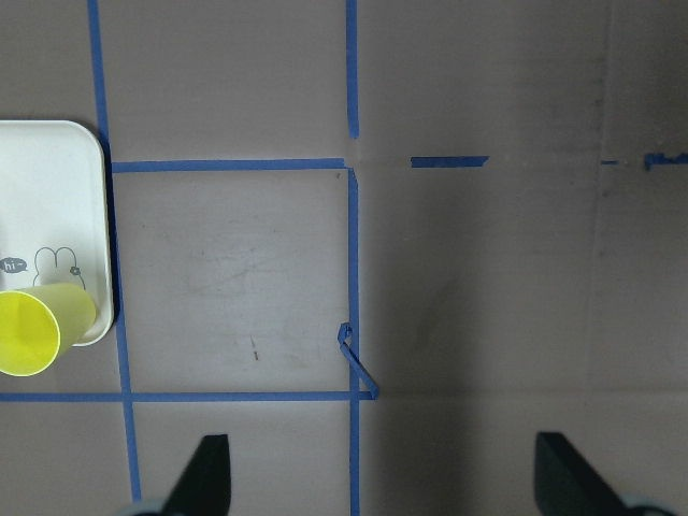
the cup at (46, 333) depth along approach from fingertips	12.5 in
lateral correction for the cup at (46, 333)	left
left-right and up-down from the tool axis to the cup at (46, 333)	left by 12.0 in, then down by 1.9 in
